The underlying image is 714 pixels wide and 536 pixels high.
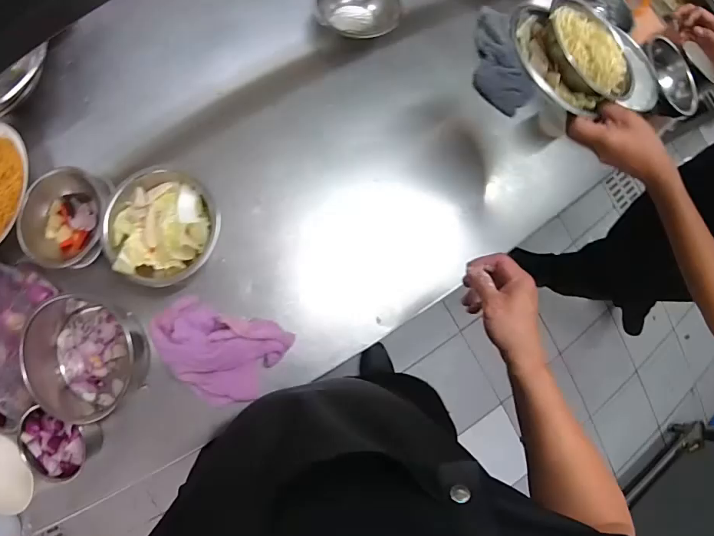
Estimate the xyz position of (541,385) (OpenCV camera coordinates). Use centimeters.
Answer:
(20.7, 12.4, 48.1)

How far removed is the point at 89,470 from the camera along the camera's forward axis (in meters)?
0.624

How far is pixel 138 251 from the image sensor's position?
2.089 feet

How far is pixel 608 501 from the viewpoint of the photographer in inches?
15.54

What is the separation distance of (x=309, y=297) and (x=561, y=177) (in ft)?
1.786

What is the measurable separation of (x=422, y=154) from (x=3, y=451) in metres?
0.839

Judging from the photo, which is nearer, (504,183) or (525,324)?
(525,324)

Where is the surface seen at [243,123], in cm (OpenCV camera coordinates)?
(-18.2, -24.0, 74.0)

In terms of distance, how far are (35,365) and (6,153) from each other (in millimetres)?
371

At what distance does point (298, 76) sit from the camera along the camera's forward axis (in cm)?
76.3

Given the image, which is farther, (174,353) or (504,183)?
(504,183)

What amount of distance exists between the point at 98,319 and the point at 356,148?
501mm

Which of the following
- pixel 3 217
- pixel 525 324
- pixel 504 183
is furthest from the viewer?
pixel 504 183

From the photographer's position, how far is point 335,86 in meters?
0.773

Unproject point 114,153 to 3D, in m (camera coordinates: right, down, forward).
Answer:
(-0.405, -0.201, 0.709)

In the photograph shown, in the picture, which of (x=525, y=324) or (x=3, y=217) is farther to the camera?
(x=3, y=217)

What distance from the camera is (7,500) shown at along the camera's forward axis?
0.506 metres

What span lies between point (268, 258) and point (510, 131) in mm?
505

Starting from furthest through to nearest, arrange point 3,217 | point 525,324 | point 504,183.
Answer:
point 504,183 → point 3,217 → point 525,324

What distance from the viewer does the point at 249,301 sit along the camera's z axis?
69.5 centimetres

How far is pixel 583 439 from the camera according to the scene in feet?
1.466

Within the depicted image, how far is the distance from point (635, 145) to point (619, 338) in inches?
61.18

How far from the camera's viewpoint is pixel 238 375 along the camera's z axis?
2.151ft
